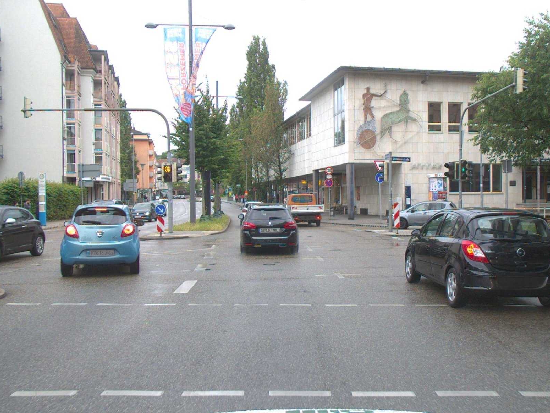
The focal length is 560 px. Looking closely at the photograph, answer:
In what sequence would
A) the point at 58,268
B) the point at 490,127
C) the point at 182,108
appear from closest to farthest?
1. the point at 58,268
2. the point at 490,127
3. the point at 182,108

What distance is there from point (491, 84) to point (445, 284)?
18159 mm

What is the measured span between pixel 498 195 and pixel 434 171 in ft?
17.0

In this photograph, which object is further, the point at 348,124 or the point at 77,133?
the point at 77,133

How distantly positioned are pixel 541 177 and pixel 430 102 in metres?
11.3

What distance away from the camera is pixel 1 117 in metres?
59.5

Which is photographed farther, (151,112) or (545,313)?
(151,112)

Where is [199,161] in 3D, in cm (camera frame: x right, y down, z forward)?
(-427, -247, 3189)

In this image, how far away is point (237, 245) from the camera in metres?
19.6

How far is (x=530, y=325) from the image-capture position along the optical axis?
7.21 meters

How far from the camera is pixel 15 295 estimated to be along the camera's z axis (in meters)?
9.69

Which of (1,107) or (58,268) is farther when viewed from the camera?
(1,107)

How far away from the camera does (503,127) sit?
25.2 metres

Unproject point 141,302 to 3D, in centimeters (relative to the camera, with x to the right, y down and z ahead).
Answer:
(-216, 148, 913)

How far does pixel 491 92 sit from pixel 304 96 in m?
23.8

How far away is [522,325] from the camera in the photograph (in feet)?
23.4

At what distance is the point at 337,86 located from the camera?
41.5 meters

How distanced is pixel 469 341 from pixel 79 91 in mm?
63599

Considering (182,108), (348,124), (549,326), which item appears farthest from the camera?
(348,124)

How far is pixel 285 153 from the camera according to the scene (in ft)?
206

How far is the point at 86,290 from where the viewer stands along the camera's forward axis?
10.4m

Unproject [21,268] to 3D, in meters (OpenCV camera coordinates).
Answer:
(-6.32, 1.47, 14.18)

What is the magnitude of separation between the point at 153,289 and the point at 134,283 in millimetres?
938
